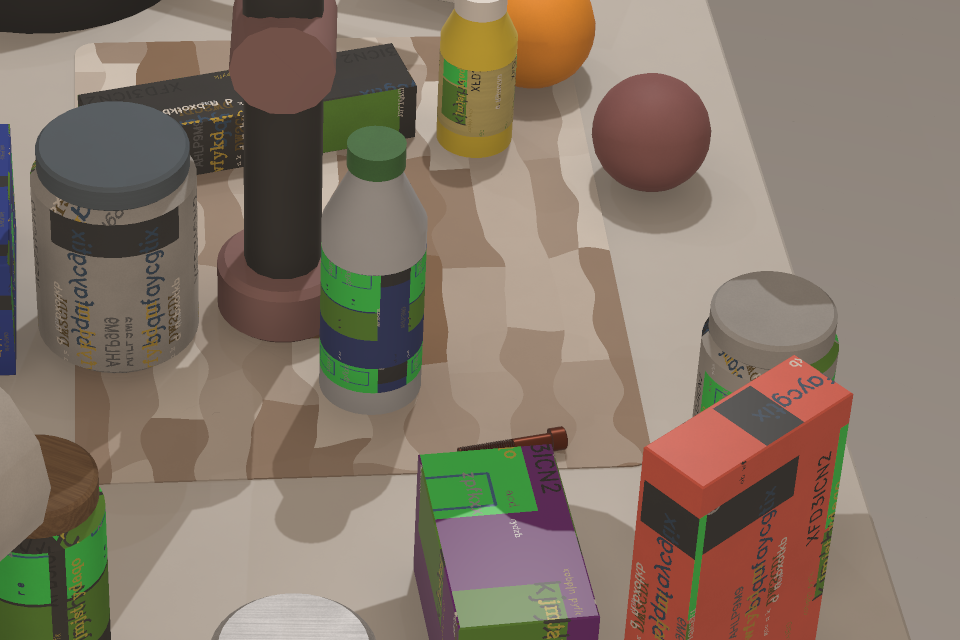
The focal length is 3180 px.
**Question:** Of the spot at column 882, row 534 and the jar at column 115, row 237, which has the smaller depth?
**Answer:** The jar at column 115, row 237 is closest.

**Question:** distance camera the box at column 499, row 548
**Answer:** About 4.9 feet.

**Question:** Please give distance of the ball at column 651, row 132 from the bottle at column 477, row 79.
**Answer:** I get 0.4 feet.

